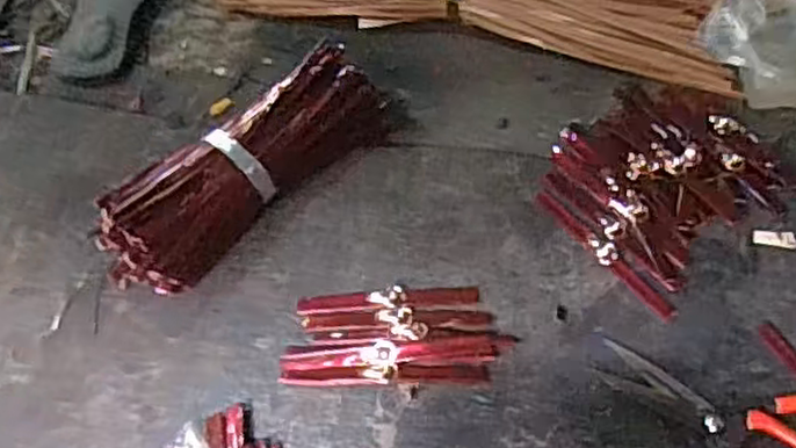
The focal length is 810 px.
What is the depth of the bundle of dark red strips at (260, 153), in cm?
67.1
